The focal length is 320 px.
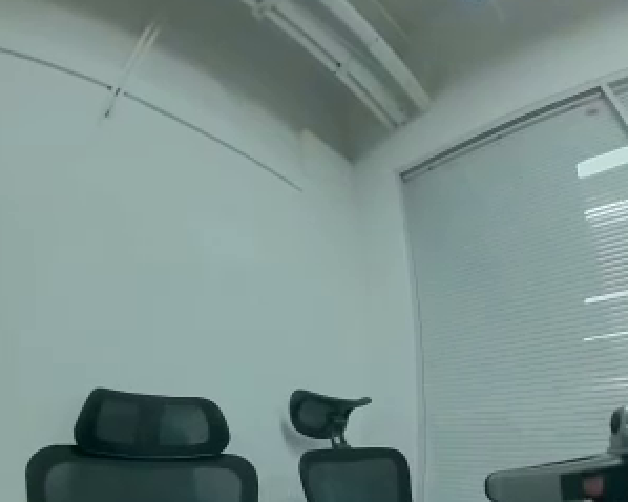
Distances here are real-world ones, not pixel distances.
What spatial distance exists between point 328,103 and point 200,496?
2282mm

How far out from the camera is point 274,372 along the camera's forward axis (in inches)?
40.45

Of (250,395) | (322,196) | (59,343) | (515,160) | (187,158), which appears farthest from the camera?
(322,196)

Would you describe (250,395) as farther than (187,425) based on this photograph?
Yes

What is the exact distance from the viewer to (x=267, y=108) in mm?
1648

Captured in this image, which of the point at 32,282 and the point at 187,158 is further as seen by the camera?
the point at 187,158

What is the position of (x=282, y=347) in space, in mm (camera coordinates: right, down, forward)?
(-108, 341, 1099)

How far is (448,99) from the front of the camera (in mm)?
1751

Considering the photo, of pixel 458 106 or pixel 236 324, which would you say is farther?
pixel 458 106

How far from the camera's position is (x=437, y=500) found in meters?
0.949

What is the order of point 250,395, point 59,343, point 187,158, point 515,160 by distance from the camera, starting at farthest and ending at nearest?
point 515,160
point 187,158
point 250,395
point 59,343

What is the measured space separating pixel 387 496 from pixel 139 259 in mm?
1078

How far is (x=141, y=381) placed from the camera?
0.699m

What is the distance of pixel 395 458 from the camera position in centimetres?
95.5

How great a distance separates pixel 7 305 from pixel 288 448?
0.960m

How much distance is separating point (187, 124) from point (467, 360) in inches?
55.04

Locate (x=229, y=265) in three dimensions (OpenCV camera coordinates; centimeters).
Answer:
(-28.4, 4.3, 107.6)

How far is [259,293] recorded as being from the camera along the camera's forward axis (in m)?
1.122

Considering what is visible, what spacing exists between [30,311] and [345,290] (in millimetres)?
1241

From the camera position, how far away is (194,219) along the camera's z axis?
1.046 metres

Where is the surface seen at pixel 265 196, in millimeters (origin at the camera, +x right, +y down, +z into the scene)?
(-194, -229, 1353)

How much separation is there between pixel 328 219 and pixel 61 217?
116.1 cm

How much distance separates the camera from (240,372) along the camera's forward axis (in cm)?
93.1
